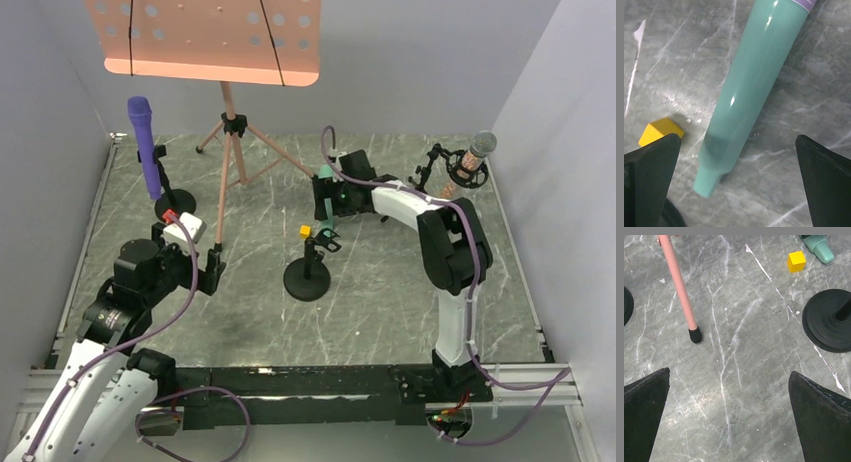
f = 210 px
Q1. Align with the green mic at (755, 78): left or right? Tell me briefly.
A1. Should be right.

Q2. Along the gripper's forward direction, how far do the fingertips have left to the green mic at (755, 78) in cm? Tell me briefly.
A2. Roughly 2.4 cm.

